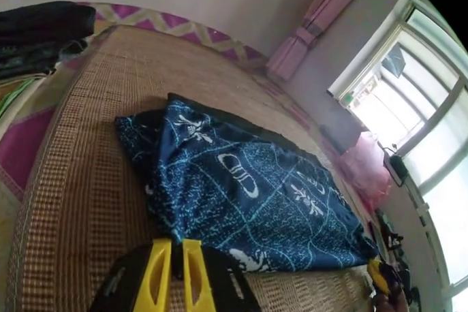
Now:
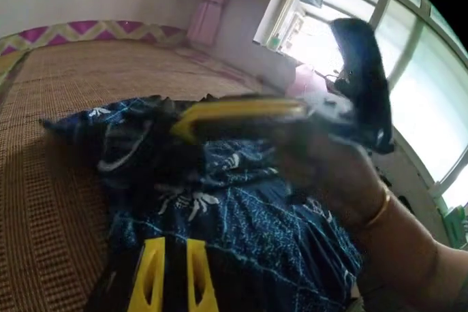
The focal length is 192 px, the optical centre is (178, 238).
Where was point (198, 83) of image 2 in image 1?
[270, 118]
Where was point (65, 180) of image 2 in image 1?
[136, 176]
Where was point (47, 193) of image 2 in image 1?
[116, 182]
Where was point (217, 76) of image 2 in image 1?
[287, 115]
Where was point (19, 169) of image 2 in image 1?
[90, 145]
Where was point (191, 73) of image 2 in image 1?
[265, 104]
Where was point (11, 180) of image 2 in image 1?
[79, 153]
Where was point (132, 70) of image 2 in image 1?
[213, 83]
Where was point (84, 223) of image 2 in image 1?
[147, 228]
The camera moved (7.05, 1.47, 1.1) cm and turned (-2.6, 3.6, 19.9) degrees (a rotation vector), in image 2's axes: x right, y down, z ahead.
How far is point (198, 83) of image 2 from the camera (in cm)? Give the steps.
Match in image 1: (270, 118)
Lens distortion: too large to triangulate
Depth ≈ 70.5 cm
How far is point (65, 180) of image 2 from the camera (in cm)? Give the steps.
Match in image 1: (136, 176)
Lens distortion: too large to triangulate
Depth ≈ 28.5 cm
